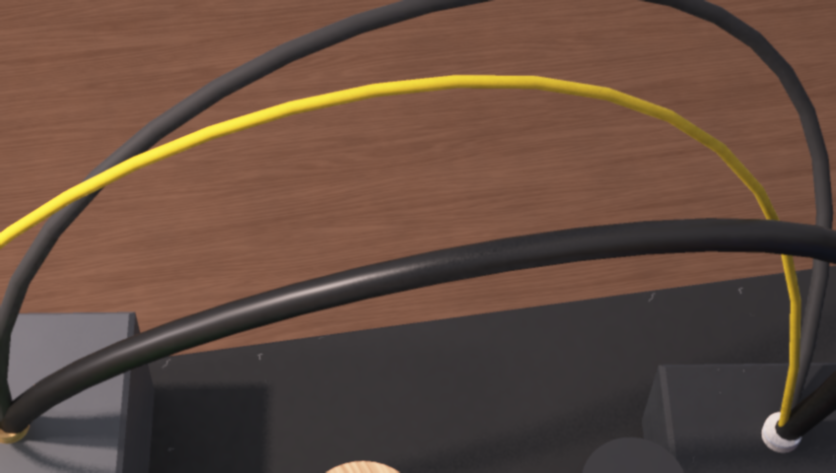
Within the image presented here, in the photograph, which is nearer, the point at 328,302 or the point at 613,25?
the point at 328,302

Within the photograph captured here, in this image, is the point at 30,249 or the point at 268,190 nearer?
the point at 30,249

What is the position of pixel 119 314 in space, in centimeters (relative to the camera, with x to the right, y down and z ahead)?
(-11.2, 3.0, 60.5)

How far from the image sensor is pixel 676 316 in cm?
68.9

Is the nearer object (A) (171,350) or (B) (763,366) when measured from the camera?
(A) (171,350)

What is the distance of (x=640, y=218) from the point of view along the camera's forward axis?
155.8cm

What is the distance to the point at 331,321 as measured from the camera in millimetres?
1486

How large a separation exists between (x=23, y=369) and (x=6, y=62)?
3.657ft

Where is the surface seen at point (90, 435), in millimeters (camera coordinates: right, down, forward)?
(-118, 71, 577)

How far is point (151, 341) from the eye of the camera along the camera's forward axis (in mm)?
510

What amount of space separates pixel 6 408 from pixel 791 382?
0.277 meters

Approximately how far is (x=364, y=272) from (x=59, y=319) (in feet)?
0.556

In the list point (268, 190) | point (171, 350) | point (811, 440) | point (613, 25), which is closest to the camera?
point (171, 350)

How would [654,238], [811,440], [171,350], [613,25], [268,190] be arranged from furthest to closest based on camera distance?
1. [613,25]
2. [268,190]
3. [811,440]
4. [171,350]
5. [654,238]

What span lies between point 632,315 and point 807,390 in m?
0.098

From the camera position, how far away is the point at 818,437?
1.974ft

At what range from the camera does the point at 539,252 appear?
0.474 meters

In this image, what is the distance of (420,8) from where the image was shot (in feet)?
1.627

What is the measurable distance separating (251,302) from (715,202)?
113.0 cm

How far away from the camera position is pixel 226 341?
4.831ft

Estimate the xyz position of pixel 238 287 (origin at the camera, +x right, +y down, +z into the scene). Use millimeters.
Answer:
(-169, 48, 1505)

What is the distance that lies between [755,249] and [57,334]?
10.47 inches

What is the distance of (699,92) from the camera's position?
1646 mm
